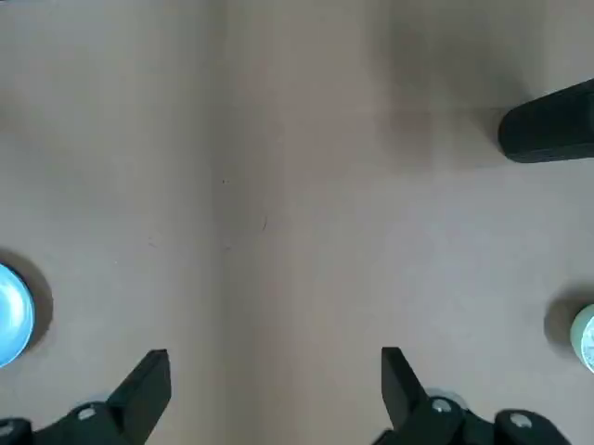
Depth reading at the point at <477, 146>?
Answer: The depth of the point at <477, 146> is 23 inches.
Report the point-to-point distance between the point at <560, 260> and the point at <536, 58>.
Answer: The distance of the point at <560, 260> from the point at <536, 58> is about 13 inches.
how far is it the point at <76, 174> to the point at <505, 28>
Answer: Between the point at <76, 174> and the point at <505, 28>, the distance is 29 inches.
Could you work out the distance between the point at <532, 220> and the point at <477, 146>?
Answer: Straight-line distance, the point at <532, 220> to the point at <477, 146>: 6 inches.
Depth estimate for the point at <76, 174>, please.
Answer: In this image, the depth of the point at <76, 174> is roughly 23 inches.
